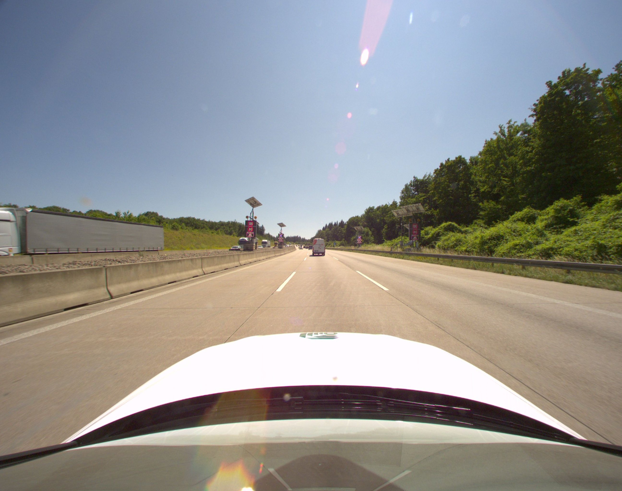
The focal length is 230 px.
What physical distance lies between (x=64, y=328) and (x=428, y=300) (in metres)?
8.29

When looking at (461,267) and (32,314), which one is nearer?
(32,314)

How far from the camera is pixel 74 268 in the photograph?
756 centimetres

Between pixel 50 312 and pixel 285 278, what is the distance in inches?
291

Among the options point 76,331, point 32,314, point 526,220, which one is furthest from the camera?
point 526,220

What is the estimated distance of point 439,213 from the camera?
2028 inches

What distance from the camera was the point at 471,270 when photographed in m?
13.2

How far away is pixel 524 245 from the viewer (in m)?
15.5

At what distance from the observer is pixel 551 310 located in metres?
5.16

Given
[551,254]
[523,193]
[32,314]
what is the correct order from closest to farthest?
[32,314], [551,254], [523,193]

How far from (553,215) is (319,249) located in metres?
24.4

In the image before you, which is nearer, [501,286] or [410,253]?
[501,286]

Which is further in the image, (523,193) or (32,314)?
(523,193)

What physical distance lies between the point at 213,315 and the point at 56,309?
4.04 m

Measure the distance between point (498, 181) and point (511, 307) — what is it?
46682 millimetres

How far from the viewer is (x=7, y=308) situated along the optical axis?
16.1 feet

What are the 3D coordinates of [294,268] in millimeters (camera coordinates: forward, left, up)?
(16522, 1456, -1699)

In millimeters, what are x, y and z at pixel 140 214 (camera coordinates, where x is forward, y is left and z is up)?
(51226, 38386, 6501)

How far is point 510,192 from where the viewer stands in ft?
110

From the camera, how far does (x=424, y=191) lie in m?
65.7

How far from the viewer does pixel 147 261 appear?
409 inches

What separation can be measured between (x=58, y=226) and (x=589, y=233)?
110ft

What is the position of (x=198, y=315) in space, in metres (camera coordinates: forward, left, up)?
(5.41, 2.73, -1.63)
